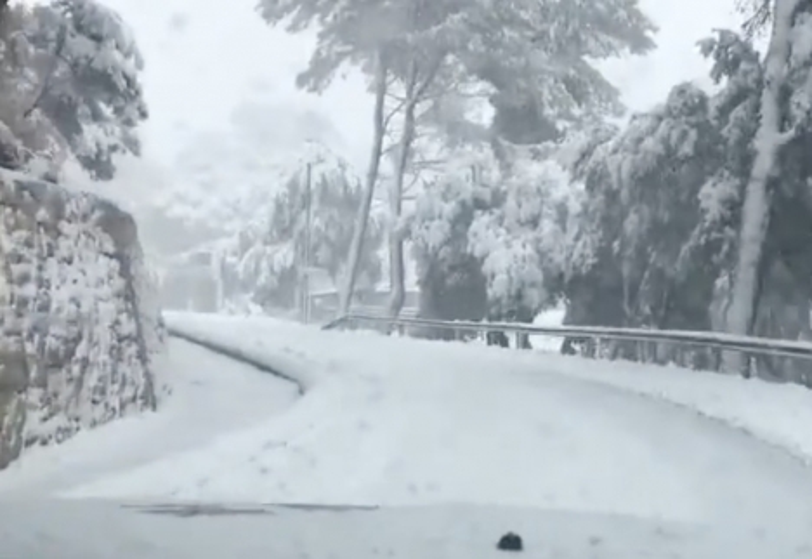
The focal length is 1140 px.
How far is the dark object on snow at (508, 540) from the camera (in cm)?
754.3
